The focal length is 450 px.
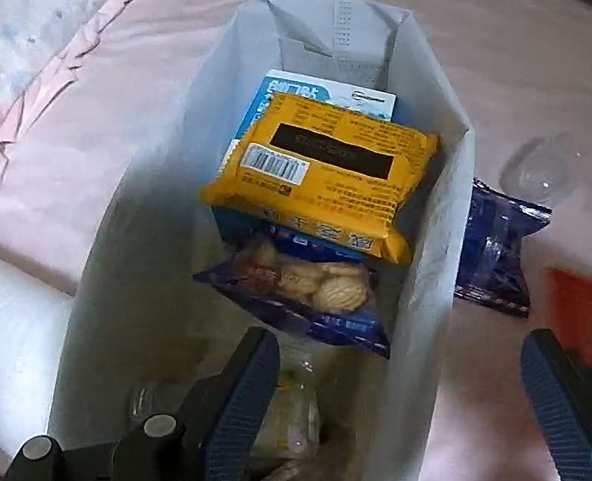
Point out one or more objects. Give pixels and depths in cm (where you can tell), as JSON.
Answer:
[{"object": "yellow biscuit pack", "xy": [327, 173], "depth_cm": 20.9}, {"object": "blue box", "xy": [327, 95]}, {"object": "white paper bag", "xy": [437, 268], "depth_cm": 16.4}, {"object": "blue snack pouch", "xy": [496, 254], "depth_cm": 24.4}, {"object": "clear plastic cup", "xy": [540, 169]}, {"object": "blue cookie pouch", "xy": [305, 290], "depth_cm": 19.9}]

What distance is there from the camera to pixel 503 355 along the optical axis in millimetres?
231

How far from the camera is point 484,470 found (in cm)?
20.2

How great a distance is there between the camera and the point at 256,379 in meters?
0.10

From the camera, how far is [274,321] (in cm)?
18.8

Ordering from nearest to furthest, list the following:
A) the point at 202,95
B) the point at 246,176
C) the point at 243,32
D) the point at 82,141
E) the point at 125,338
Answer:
the point at 125,338 → the point at 246,176 → the point at 202,95 → the point at 243,32 → the point at 82,141

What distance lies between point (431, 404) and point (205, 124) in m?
0.18

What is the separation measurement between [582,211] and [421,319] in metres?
0.20

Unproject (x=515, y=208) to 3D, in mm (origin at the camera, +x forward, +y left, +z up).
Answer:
(255, -133, 19)

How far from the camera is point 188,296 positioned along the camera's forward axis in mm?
231

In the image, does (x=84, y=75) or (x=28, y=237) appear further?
(x=84, y=75)

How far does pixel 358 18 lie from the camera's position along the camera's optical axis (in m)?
0.26

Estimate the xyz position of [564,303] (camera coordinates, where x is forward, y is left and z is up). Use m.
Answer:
(0.242, -0.162, -0.041)

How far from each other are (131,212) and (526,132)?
0.28 m

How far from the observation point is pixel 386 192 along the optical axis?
204 millimetres

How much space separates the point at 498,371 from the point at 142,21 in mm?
429

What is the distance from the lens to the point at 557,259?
10.12 inches

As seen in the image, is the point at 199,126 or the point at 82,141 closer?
the point at 199,126
